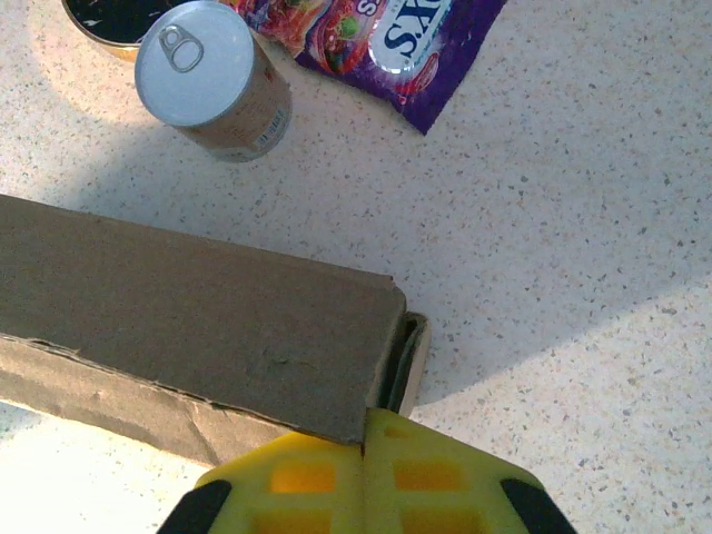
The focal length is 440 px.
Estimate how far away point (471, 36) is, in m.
0.271
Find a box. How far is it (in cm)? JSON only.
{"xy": [191, 345], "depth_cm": 9.9}
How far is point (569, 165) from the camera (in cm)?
25.8
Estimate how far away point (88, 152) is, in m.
0.328
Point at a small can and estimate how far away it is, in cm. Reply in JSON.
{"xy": [208, 82], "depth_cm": 24.3}
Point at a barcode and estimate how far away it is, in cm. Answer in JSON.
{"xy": [273, 128], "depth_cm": 28.3}
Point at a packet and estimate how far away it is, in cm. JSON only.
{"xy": [406, 52], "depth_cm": 25.5}
